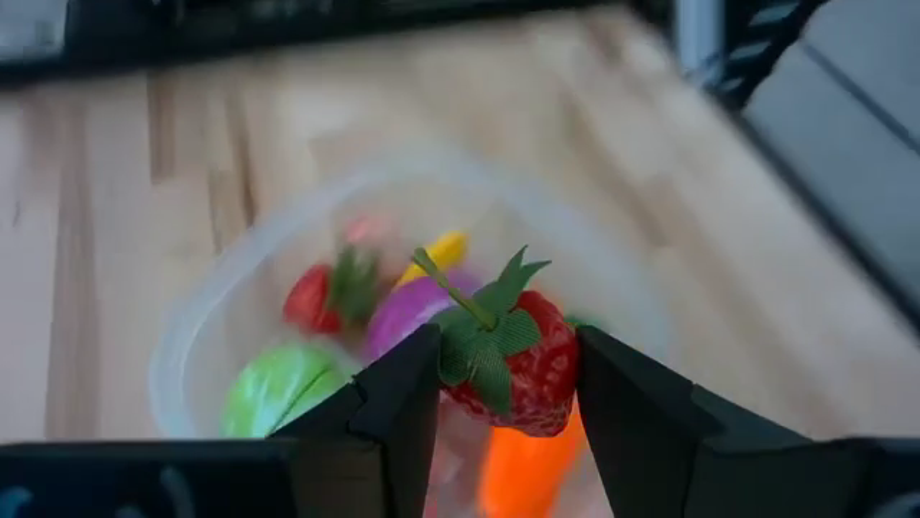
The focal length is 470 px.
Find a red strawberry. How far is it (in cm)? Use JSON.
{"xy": [334, 295], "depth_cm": 21.1}
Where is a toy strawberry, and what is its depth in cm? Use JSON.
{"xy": [509, 344], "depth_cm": 9.7}
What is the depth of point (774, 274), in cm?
31.7
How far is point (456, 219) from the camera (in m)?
0.287
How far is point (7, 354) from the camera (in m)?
0.239
